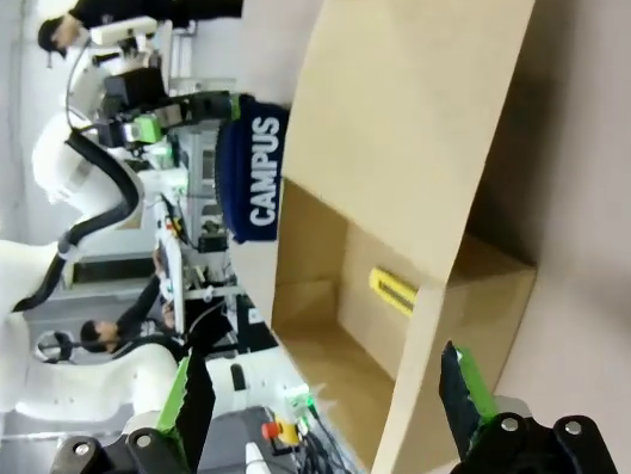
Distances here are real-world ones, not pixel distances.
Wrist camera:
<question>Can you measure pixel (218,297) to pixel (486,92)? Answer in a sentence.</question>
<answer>As the crow flies, pixel (218,297) to pixel (486,92) is 234.7 centimeters.</answer>
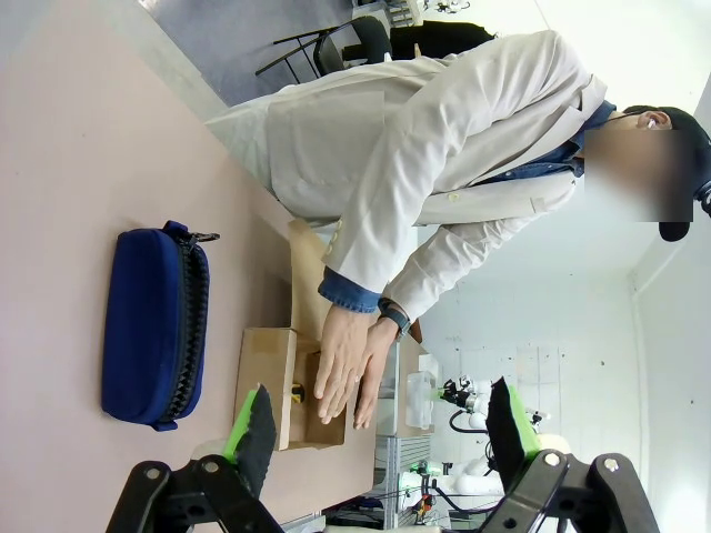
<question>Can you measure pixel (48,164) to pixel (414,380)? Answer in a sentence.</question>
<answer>As the crow flies, pixel (48,164) to pixel (414,380) is 202.2 centimeters.</answer>
